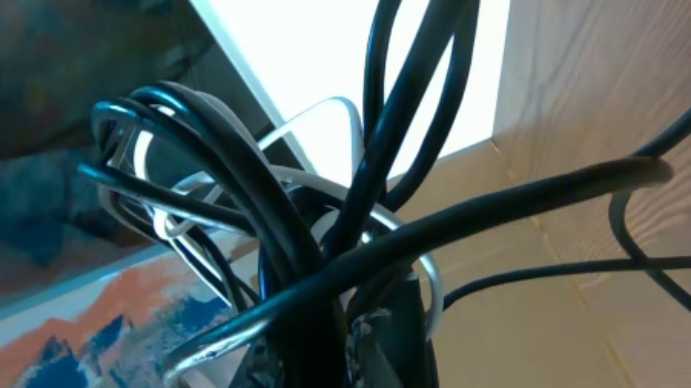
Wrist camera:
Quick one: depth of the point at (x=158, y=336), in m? 1.056 metres
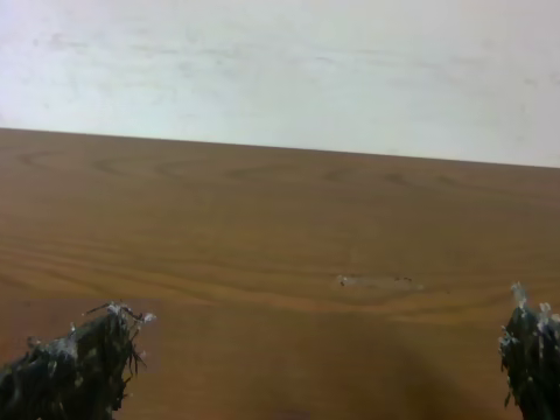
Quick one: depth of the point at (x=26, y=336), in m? 0.304 metres
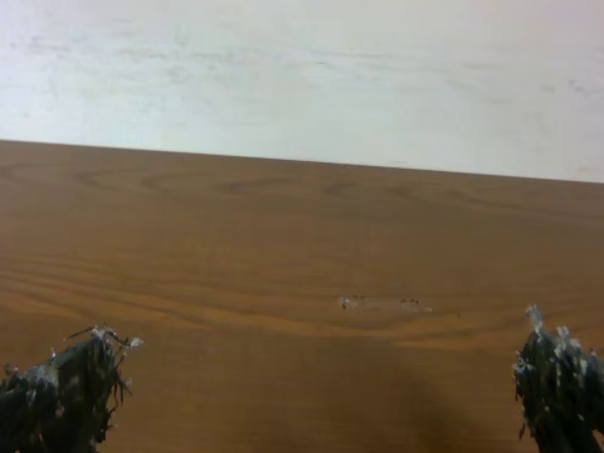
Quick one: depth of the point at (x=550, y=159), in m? 0.587 metres
